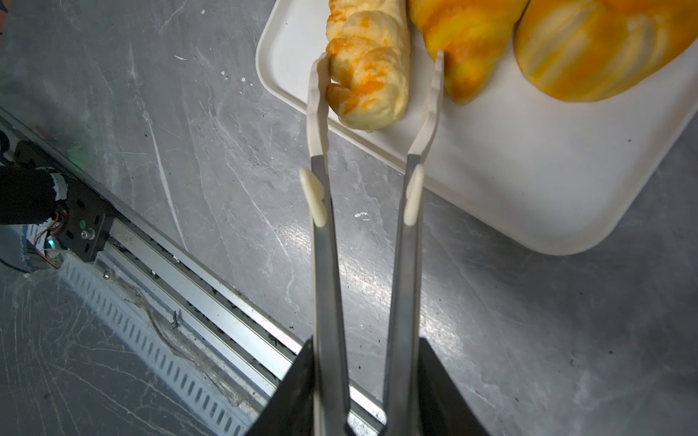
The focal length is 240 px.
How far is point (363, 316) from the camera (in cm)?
21.2
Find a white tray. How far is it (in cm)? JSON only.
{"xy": [544, 165], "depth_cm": 17.4}
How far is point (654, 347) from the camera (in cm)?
15.9
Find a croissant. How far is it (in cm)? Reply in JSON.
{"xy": [366, 24], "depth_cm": 15.8}
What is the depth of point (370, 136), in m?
0.208
